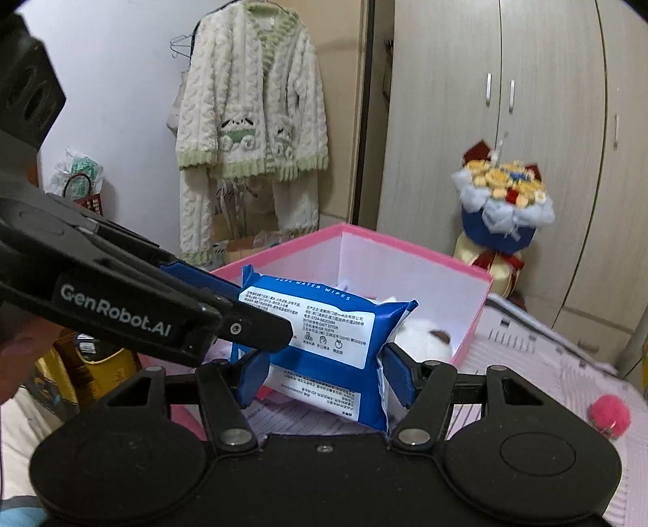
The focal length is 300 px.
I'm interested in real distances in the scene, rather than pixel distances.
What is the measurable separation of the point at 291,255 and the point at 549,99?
34.81 inches

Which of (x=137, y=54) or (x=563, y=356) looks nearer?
(x=563, y=356)

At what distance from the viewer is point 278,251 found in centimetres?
31.4

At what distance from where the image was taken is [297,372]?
0.534ft

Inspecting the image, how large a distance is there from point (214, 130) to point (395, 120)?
569mm

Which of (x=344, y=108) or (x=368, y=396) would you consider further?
(x=344, y=108)

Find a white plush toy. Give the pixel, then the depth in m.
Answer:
(421, 340), 0.225 m

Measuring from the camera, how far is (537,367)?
1.049ft

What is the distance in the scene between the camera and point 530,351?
34.9 centimetres

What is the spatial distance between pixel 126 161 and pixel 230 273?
1293mm

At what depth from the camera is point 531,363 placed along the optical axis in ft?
1.071

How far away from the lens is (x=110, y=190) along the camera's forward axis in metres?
1.088

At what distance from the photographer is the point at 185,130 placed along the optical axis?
746mm

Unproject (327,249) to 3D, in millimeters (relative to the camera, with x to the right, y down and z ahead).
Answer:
(4, -41, 383)

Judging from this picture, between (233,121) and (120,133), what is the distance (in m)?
0.697

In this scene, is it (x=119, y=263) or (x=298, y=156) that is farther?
(x=298, y=156)

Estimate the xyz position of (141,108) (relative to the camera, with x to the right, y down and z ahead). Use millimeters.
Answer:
(-845, -802, 1029)

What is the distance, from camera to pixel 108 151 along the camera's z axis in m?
1.004
